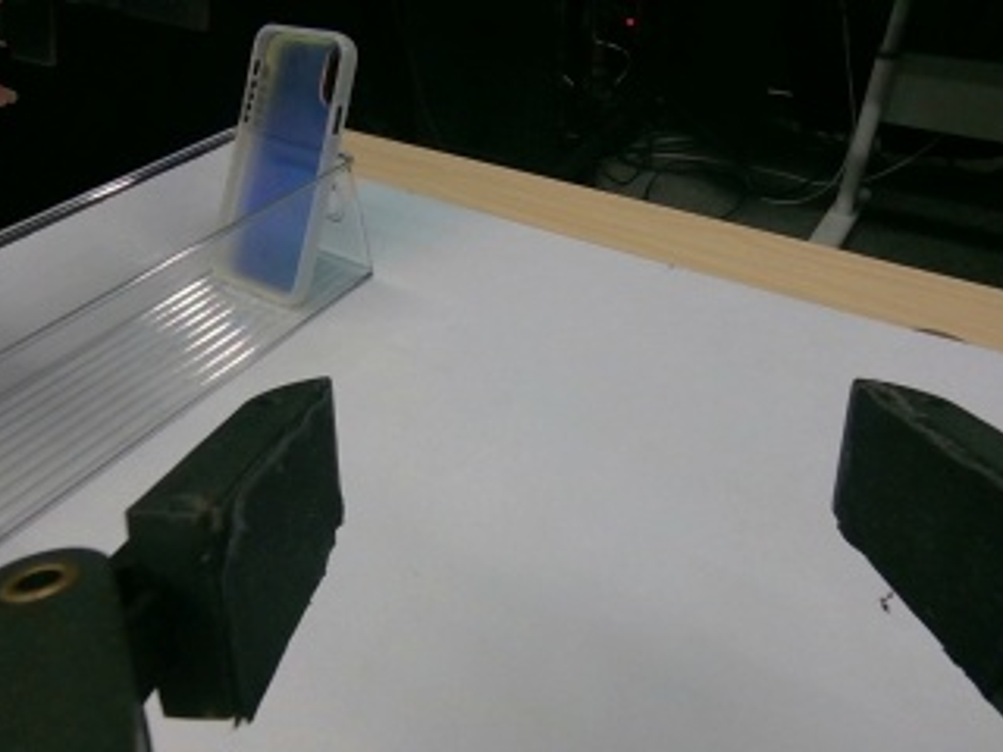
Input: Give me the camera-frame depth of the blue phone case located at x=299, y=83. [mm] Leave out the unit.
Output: 371
